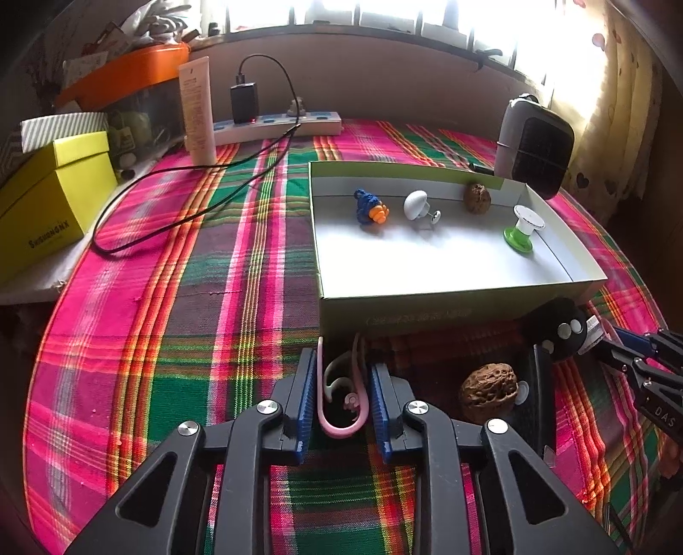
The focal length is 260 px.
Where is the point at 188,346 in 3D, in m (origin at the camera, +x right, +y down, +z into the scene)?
(-0.086, 0.032, 0.127)

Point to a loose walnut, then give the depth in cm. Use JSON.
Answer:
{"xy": [489, 391], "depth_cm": 9.6}

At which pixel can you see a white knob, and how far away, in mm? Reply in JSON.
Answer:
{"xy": [416, 205], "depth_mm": 192}

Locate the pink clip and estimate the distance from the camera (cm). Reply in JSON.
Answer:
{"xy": [337, 431], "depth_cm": 9.7}

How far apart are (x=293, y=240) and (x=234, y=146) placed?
25.8 cm

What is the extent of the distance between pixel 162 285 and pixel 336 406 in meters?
0.141

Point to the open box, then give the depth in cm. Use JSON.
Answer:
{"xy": [427, 301], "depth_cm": 11.6}

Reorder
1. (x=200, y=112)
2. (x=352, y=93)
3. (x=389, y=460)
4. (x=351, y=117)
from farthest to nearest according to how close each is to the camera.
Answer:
(x=351, y=117), (x=352, y=93), (x=200, y=112), (x=389, y=460)

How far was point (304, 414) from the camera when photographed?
0.079 m

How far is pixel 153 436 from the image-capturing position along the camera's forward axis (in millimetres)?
92

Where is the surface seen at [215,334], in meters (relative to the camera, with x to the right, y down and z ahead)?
(-0.070, 0.025, 0.134)

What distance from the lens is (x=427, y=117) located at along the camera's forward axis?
495mm

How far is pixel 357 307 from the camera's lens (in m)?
0.113

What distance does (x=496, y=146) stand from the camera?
45.2 centimetres

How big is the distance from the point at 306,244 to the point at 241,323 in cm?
7.4

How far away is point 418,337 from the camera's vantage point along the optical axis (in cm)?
13.8

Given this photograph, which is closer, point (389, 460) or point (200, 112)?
point (389, 460)

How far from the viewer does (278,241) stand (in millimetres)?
185

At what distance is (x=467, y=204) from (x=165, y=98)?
572 mm

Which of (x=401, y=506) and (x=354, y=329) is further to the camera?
(x=354, y=329)

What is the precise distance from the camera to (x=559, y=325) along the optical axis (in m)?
0.121
